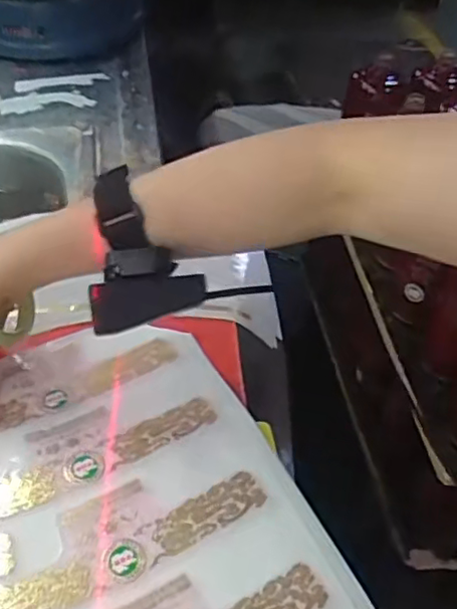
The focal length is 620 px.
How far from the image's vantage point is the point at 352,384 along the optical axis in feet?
3.03

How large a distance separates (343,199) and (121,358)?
8.64 inches

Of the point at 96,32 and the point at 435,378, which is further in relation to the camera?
the point at 96,32

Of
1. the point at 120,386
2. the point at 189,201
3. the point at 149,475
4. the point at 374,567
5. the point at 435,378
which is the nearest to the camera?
the point at 189,201

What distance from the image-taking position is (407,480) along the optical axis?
2.840 feet

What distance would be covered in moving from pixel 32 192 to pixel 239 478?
0.48m

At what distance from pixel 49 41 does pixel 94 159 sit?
0.891ft

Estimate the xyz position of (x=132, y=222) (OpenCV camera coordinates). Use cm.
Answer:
(-5.7, -4.8, 36.2)

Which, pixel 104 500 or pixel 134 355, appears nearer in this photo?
pixel 104 500

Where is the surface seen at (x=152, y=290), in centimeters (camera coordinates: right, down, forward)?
(-4.5, -0.8, 36.1)

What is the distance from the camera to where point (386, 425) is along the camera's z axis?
0.91m

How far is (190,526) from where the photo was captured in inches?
15.08

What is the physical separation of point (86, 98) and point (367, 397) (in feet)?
1.87

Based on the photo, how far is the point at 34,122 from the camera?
0.74 m

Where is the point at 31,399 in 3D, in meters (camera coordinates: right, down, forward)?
(-0.144, 0.069, 0.448)

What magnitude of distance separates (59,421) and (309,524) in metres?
0.18

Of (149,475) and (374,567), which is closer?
(149,475)

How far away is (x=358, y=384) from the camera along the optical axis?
3.033 feet

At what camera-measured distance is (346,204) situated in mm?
349

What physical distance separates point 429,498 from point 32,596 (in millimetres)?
634

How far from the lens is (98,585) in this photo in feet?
1.17

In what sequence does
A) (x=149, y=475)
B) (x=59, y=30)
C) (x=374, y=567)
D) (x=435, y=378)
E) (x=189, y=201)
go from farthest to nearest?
(x=374, y=567) > (x=59, y=30) > (x=435, y=378) > (x=149, y=475) > (x=189, y=201)

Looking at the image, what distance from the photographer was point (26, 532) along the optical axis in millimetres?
377
